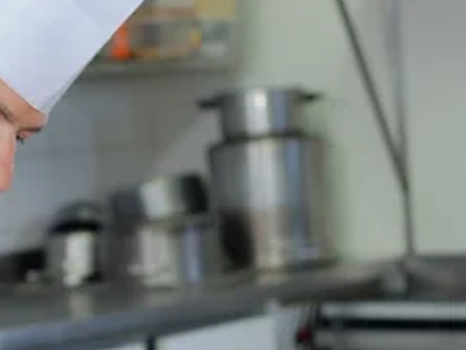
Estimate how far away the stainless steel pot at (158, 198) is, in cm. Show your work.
Edge pixels: (110, 207), (208, 191)
Real size: about 30.1 cm
Apparent size = sqrt((208 - 110)^2 + (207 - 191)^2) = 99 px
Focal length: about 1620 px
Distance = focal length * real size / apparent size = 1620 * 30.1 / 99 = 492.5 cm
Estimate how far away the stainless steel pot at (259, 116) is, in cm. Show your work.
Edge pixels: (198, 107), (321, 94)
Real size: about 35.7 cm
Apparent size = sqrt((321 - 198)^2 + (107 - 94)^2) = 124 px
Distance = focal length * real size / apparent size = 1620 * 35.7 / 124 = 466.4 cm
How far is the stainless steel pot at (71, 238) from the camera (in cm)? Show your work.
Edge pixels: (77, 200), (70, 287)
Real size: about 25.0 cm
Apparent size = sqrt((77 - 70)^2 + (287 - 200)^2) = 87 px
Distance = focal length * real size / apparent size = 1620 * 25.0 / 87 = 465.5 cm
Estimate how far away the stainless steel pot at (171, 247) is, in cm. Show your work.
Edge pixels: (119, 267), (223, 254)
Real size: about 29.1 cm
Apparent size = sqrt((223 - 119)^2 + (267 - 254)^2) = 105 px
Distance = focal length * real size / apparent size = 1620 * 29.1 / 105 = 449.0 cm
